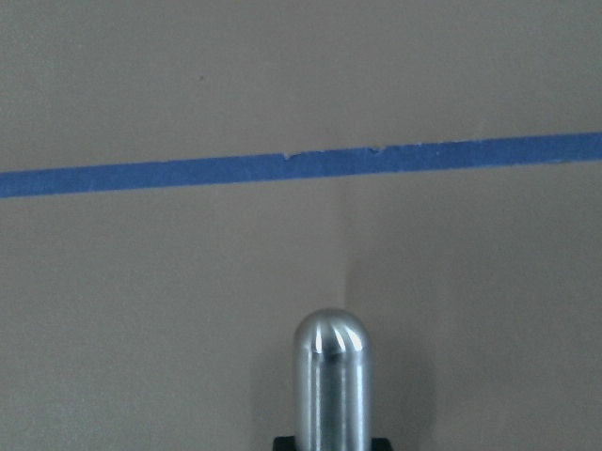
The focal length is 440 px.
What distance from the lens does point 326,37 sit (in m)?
0.156

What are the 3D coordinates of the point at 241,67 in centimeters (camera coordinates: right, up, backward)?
(-2.2, 5.8, -15.9)

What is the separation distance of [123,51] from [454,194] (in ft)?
0.433

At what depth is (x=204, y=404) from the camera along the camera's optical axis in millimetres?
171

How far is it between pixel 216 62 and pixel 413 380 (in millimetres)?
138

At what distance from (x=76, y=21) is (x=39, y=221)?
0.252 feet

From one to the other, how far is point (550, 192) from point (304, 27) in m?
0.105

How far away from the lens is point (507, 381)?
0.528 feet

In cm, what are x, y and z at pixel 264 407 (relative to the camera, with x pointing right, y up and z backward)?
(-1.4, -6.9, -16.9)

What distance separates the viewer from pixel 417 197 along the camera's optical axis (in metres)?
0.158

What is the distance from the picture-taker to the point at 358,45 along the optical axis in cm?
15.5

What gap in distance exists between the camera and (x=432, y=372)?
0.162 meters

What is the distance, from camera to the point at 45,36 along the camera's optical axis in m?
0.163

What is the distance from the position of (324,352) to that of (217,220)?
0.206 ft

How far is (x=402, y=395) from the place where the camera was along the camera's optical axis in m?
0.164

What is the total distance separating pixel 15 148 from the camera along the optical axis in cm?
16.8

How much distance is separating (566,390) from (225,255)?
13.6cm

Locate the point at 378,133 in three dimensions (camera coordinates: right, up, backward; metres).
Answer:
(0.028, 0.034, -0.157)
